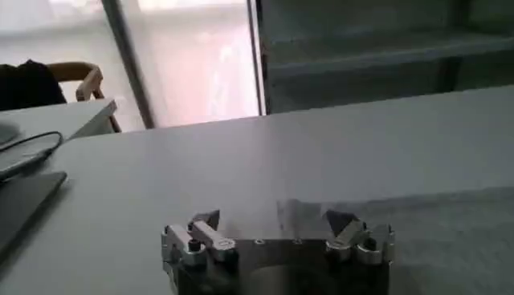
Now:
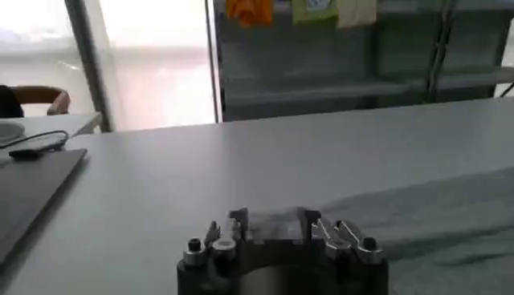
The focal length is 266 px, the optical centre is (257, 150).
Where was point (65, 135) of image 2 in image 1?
[59, 139]
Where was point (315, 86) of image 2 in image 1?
[382, 47]
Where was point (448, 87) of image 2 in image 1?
out of view
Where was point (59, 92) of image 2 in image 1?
[90, 69]
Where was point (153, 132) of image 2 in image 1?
[167, 134]
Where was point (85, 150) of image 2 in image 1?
[64, 174]
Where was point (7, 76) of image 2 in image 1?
[45, 53]
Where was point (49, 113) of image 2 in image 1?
[77, 94]
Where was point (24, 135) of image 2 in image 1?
[16, 138]
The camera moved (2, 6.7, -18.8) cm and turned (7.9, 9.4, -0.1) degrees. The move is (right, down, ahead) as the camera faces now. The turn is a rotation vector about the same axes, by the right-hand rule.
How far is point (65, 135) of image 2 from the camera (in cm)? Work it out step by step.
In image 1: (59, 139)
Lens distortion: small
Corrected for the turn = (59, 139) rotated by (-7.9, -9.4, 0.1) degrees = (-20, 177)
Shift in x = -20 - 65 = -85 px
Pixels from centre = -20 - 257 = -277 px
Depth = (focal length * move right - pixels from centre * move ahead) / shift = (266 * 2 - (-277) * (-18.8)) / (-85) = (532 - 5207.6) / (-85) = -4675.6 / (-85) = 55.0 cm
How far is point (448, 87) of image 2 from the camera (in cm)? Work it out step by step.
In image 1: out of view, so can't triangulate
Estimated depth: about 135.4 cm
